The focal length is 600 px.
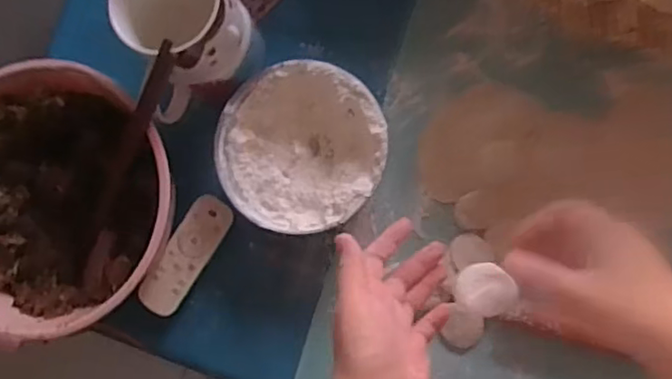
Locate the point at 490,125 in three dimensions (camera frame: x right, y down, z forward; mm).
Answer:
(128, -53, 501)

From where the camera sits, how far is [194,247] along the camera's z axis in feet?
1.71

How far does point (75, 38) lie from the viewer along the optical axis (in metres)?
0.60

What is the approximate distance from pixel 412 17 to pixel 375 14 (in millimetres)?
37

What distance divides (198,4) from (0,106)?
18.0 centimetres

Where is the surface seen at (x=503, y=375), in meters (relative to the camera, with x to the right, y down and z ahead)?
(0.138, 0.153, 0.499)

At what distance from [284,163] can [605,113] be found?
10.58 inches

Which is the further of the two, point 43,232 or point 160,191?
point 43,232

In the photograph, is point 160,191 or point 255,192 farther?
point 255,192

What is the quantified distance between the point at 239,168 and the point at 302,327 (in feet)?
0.48

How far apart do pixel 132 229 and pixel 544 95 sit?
36.5 cm

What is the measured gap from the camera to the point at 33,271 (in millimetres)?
506

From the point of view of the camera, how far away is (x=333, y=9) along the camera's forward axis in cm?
57.0

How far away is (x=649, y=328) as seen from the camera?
0.32 meters

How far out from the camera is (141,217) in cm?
50.5

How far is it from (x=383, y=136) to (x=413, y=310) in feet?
0.45

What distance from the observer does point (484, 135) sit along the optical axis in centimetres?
50.0

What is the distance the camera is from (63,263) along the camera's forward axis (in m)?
0.52

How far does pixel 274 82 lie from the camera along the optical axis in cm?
50.8

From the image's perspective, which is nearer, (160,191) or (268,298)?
(160,191)

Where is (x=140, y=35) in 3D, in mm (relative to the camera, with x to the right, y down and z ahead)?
(-152, -119, 470)
